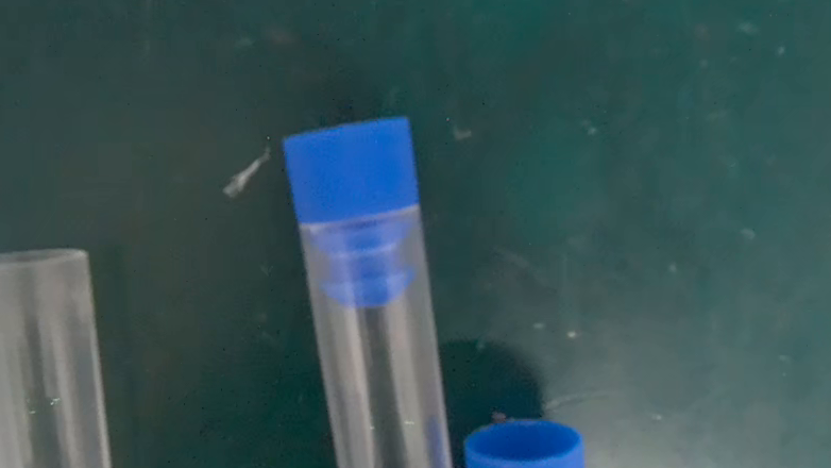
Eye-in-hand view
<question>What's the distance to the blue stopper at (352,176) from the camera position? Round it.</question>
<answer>8 centimetres</answer>
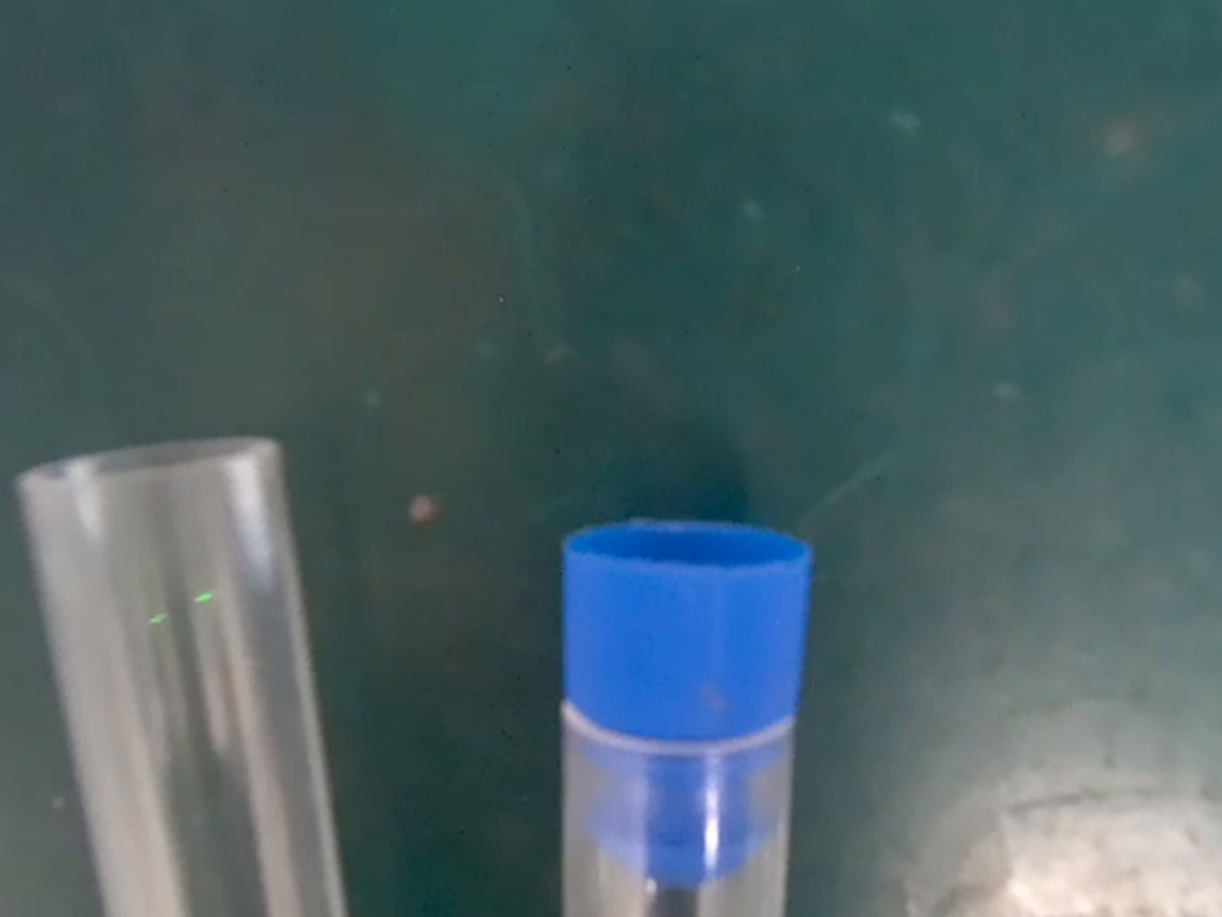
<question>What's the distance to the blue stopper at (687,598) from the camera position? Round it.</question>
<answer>7 centimetres</answer>
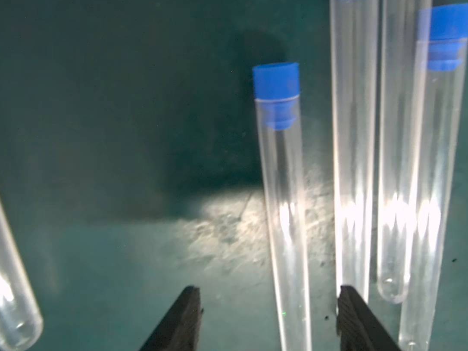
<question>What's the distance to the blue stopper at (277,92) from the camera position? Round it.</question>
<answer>10 centimetres</answer>
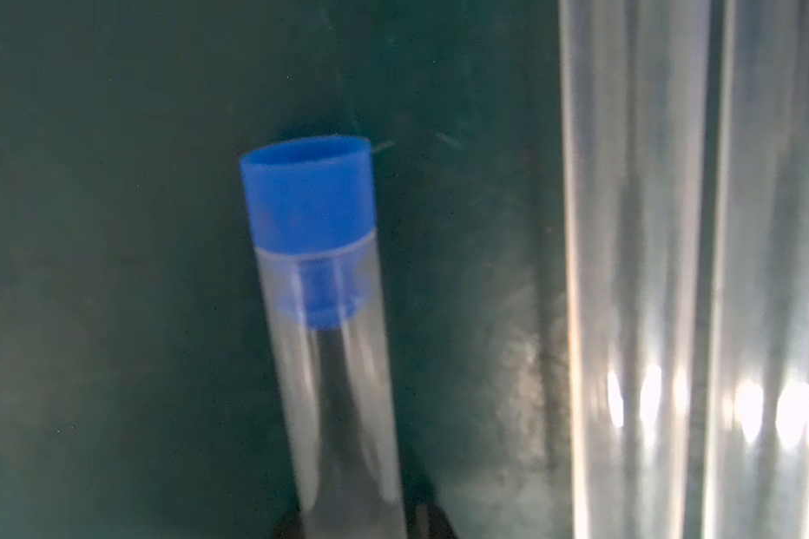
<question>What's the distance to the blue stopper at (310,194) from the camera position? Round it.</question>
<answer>7 centimetres</answer>
